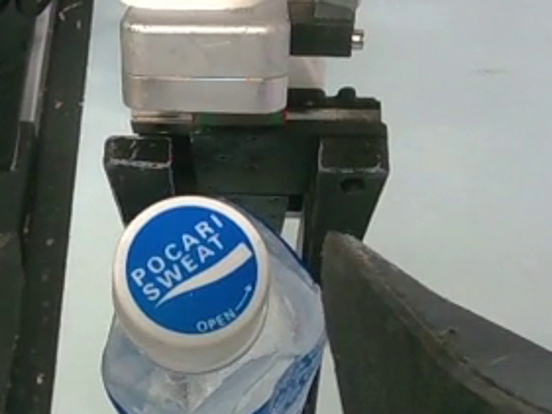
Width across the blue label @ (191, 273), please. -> It measures about 2.4 centimetres.
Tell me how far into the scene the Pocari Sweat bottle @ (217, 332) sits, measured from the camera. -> Looks like 13.6 centimetres.
